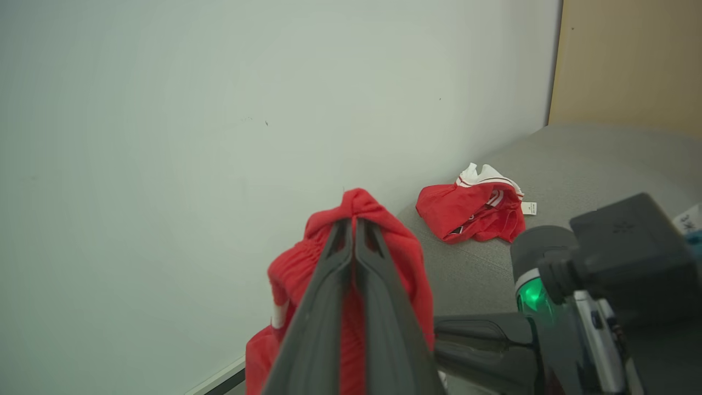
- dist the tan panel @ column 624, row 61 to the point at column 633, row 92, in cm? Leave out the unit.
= 12.6
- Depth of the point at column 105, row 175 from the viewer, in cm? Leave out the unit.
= 39.5
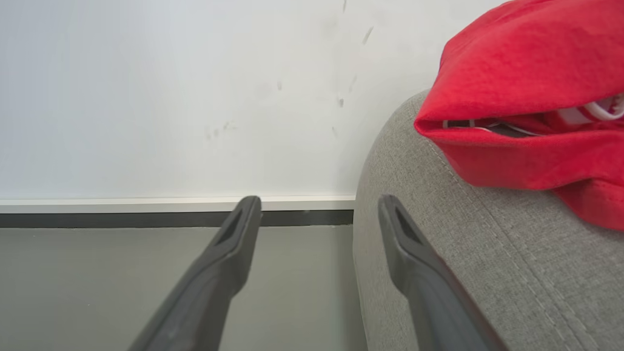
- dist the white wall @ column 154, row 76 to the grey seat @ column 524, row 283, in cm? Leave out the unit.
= 45.7
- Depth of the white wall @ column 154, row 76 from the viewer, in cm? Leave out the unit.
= 41.0
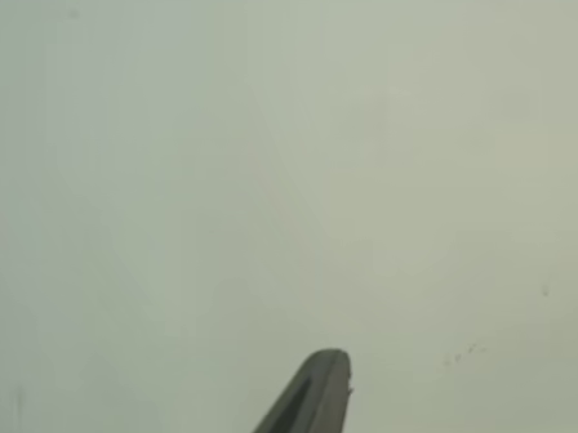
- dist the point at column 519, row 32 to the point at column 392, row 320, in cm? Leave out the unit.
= 31.0
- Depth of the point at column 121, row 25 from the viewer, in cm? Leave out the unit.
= 68.1
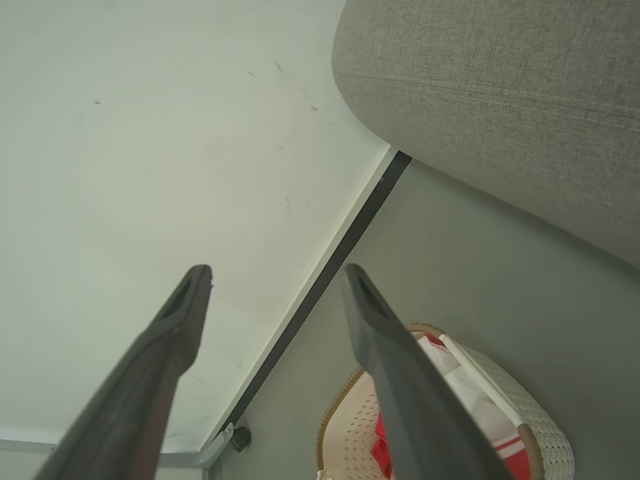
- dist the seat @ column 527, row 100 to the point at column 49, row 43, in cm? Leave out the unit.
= 59.3
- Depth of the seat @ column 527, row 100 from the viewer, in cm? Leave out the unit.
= 19.8
